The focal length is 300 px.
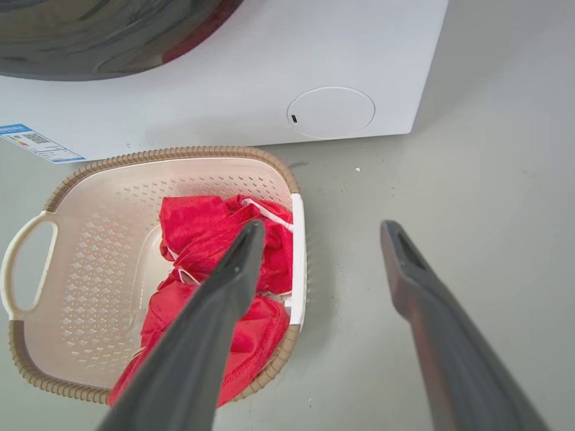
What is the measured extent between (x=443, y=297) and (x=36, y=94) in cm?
49.0

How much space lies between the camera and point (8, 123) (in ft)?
1.429

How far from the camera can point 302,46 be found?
294 millimetres

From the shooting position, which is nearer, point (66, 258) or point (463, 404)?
point (463, 404)

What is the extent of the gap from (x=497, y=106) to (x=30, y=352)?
0.682 meters

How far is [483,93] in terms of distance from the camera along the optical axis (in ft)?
1.458

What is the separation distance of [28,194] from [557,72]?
3.149ft

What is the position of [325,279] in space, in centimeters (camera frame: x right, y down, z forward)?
(5.2, 8.9, 40.8)

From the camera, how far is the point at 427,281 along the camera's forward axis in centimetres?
8.1

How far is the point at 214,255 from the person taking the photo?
1.250 feet

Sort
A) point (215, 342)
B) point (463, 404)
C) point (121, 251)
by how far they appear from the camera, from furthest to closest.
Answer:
point (121, 251) → point (215, 342) → point (463, 404)

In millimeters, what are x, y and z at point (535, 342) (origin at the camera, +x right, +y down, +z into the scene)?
(298, 154, 324)

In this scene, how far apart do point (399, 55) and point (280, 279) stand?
29.8 cm

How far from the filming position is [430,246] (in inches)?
15.31

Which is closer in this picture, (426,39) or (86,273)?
(426,39)

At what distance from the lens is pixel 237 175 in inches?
14.23

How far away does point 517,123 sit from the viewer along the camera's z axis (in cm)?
41.6

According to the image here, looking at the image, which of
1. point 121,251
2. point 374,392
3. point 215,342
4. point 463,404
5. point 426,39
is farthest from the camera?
point 121,251

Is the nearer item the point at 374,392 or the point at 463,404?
the point at 463,404

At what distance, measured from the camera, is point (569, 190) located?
37.0 cm

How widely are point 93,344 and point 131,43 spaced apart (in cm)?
34.9

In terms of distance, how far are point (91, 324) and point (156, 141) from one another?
0.270 meters

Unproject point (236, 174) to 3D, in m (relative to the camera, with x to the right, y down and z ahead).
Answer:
(-0.060, -0.049, 0.360)
